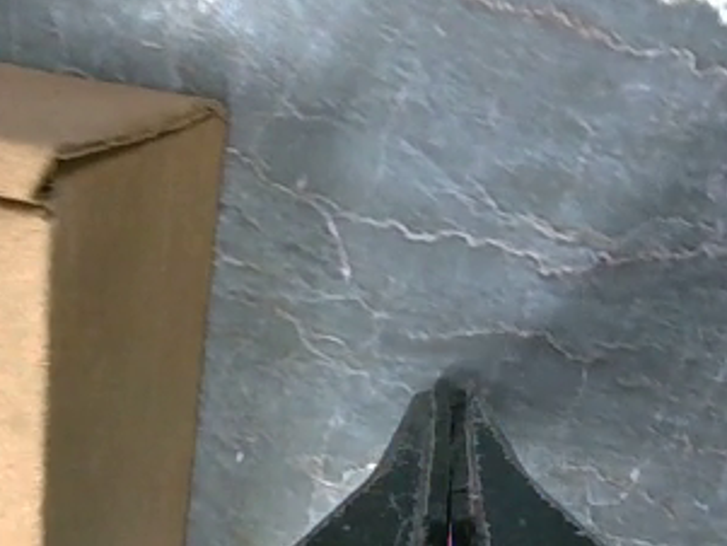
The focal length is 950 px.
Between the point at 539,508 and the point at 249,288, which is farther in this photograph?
the point at 249,288

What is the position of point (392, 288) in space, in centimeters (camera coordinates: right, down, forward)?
(0.5, 0.3, 14.7)

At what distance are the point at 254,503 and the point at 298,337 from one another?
0.033 meters

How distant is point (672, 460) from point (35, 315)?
0.324 feet

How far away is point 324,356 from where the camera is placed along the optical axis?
0.153 m

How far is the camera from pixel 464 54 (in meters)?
0.135

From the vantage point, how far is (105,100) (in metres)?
0.127

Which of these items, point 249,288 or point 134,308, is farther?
point 249,288

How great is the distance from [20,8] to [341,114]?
5.0 cm

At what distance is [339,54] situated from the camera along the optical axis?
138 mm

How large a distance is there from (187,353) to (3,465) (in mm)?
44

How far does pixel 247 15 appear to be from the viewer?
139 mm

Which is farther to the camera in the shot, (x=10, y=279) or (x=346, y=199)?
(x=346, y=199)

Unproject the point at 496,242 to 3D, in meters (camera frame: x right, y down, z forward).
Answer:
(0.020, -0.004, 0.142)

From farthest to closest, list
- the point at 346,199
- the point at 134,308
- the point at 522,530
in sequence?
the point at 346,199, the point at 134,308, the point at 522,530

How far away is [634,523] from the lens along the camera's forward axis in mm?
152

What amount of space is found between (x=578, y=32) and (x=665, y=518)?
0.260ft

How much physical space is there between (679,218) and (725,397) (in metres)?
0.030

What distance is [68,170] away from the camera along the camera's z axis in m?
0.099

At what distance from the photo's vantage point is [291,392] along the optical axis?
6.16 inches

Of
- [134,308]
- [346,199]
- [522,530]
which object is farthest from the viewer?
[346,199]

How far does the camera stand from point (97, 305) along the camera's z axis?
0.365 ft

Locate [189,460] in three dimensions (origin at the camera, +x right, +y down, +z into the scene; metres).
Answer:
(-0.029, 0.031, 0.161)
